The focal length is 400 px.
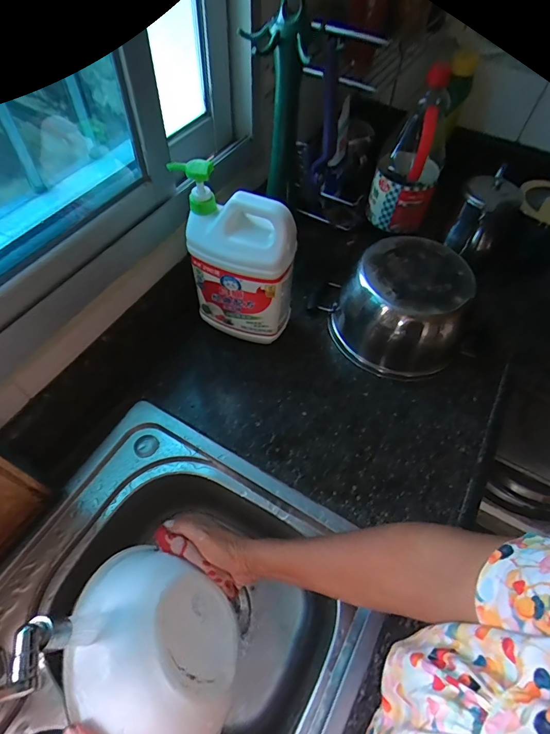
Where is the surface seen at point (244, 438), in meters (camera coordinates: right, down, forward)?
(-0.044, 0.103, 0.571)

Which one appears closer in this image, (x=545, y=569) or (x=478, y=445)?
(x=545, y=569)

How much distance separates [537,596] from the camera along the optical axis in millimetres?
236

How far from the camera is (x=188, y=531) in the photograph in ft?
1.506

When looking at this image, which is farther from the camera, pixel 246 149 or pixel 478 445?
pixel 246 149

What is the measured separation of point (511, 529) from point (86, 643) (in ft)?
4.013

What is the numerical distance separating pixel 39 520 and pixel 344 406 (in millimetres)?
439

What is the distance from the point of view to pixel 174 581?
1.352ft

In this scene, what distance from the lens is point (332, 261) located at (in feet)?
2.576

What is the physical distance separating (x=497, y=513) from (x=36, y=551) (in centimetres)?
120.1

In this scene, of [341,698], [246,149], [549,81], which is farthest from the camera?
[549,81]

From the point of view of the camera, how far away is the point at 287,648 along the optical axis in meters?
0.562

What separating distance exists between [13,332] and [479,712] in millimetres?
549

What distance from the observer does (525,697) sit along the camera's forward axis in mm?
207

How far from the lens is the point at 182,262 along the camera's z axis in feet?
1.998

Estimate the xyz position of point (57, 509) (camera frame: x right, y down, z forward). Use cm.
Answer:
(-28.4, 18.6, 52.1)

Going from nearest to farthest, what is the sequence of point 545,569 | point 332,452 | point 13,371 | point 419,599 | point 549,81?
point 545,569
point 419,599
point 13,371
point 332,452
point 549,81

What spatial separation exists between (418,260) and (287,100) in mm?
298

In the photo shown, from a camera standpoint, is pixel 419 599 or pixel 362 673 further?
pixel 362 673

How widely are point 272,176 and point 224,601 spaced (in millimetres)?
600

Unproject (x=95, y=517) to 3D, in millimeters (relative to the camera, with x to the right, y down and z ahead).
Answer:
(-236, 197, 521)

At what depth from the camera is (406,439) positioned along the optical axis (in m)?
0.573

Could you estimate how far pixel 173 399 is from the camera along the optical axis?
60.5 centimetres
